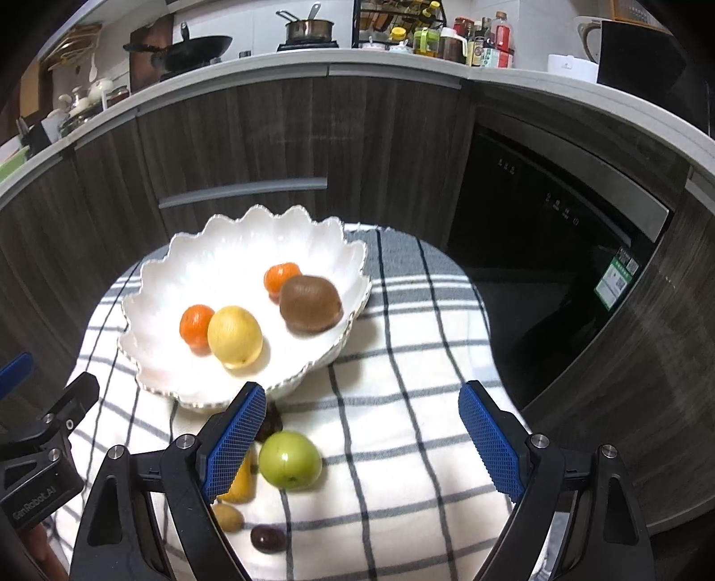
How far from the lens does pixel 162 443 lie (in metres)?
0.190

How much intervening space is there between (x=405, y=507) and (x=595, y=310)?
37.3 cm

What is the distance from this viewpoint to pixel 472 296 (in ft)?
1.138

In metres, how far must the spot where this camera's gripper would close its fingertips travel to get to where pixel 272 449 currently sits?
0.101

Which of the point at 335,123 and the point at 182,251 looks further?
the point at 335,123

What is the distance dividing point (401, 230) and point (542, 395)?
66.0cm

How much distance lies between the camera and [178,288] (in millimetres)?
300

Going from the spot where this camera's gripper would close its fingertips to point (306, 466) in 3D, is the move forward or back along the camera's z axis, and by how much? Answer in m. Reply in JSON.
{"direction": "forward", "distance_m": 0.039}

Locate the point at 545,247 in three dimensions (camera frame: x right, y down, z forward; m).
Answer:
(0.338, -0.111, 0.417)

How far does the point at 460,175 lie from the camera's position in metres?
0.728

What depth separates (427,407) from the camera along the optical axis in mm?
241

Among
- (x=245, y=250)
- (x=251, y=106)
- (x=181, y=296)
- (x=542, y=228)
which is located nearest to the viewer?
(x=181, y=296)

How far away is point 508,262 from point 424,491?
1.735ft

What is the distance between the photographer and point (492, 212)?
1.945 ft

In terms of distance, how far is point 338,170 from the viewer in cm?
71.7

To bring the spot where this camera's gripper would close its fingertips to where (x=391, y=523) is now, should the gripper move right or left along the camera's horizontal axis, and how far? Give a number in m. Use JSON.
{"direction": "right", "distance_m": 0.022}

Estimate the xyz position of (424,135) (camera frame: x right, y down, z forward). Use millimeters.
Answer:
(176, -484, 650)

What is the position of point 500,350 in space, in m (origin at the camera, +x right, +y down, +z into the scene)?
(0.342, 0.105, 0.614)

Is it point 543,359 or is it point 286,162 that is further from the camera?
point 286,162

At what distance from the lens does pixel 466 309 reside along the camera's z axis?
0.329 m

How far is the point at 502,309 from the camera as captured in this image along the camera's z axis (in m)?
0.596

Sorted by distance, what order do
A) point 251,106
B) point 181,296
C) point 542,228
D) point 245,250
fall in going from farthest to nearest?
point 251,106, point 542,228, point 245,250, point 181,296

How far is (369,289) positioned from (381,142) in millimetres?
613

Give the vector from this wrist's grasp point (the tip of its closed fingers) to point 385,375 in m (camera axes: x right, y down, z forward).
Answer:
(0.023, 0.030, 0.136)

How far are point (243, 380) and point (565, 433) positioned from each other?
505 mm

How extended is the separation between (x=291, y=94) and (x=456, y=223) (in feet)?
2.036

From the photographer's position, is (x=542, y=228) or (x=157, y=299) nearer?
(x=157, y=299)
